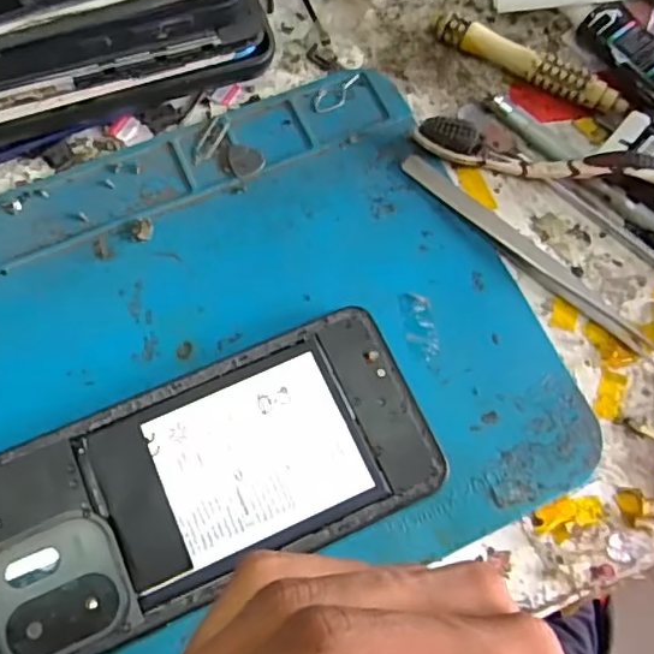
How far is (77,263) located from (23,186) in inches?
1.73

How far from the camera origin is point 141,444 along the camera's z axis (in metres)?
0.236

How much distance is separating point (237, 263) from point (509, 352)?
11.3 centimetres

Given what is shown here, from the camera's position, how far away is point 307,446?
239mm

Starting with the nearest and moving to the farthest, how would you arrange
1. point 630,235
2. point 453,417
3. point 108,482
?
point 108,482
point 453,417
point 630,235

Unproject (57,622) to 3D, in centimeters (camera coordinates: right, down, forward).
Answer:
(-8.7, 9.5, 21.4)

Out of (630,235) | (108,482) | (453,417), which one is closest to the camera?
(108,482)

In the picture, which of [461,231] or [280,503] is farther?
[461,231]

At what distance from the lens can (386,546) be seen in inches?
9.38

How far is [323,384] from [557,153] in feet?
0.472

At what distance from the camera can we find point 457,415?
0.254 metres

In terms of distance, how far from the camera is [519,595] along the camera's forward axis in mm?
239

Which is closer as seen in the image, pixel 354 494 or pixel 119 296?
pixel 354 494

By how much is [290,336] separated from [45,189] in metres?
0.122

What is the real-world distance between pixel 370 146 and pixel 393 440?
127mm

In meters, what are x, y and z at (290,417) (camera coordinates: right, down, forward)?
(-0.013, 0.033, 0.243)

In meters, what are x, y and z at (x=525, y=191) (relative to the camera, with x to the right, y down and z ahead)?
(0.085, -0.058, 0.290)

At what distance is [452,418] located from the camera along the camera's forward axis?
0.253m

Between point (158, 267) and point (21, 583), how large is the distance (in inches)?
4.80

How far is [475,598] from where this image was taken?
0.153 meters

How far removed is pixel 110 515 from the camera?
0.745ft

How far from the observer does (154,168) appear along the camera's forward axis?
27.7 cm
